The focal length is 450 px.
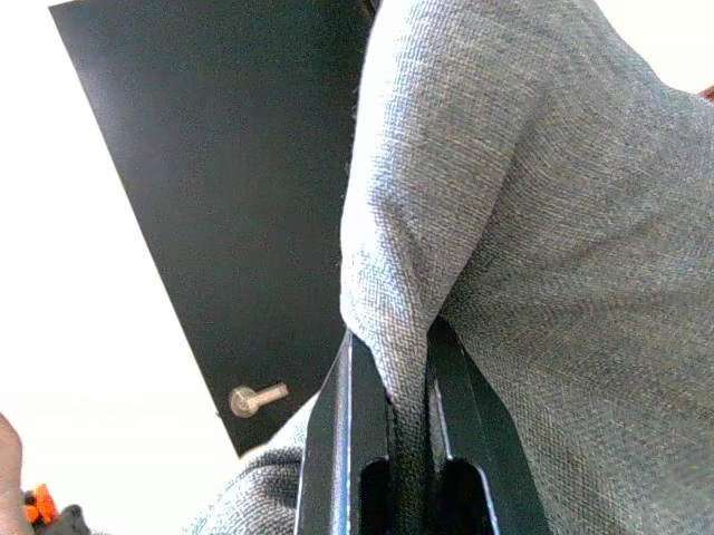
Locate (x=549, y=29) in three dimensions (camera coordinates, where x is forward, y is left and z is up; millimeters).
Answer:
(81, -34, 42)

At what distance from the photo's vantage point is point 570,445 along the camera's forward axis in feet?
0.294

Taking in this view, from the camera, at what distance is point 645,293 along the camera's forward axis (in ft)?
0.322

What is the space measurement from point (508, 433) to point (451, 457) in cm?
1.0

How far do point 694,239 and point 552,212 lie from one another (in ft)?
0.112

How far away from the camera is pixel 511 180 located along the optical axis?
3.30 inches

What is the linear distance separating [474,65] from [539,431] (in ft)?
0.235

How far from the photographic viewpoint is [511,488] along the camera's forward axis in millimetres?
62

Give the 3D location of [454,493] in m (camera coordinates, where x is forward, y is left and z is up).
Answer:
(0.068, -0.015, -0.035)

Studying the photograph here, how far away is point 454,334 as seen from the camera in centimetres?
8.5

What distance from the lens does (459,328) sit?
0.327ft

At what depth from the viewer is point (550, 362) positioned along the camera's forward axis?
0.097m

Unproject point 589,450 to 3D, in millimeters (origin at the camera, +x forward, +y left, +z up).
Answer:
(89, -46, -37)

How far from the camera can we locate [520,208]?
8.7 cm

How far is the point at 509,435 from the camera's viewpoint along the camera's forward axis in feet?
0.227

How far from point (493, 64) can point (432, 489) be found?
6.9 cm

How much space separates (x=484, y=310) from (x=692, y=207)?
4.9 centimetres

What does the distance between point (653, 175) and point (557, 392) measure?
4.9cm

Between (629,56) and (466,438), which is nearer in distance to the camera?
(466,438)

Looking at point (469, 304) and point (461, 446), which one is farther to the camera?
point (469, 304)
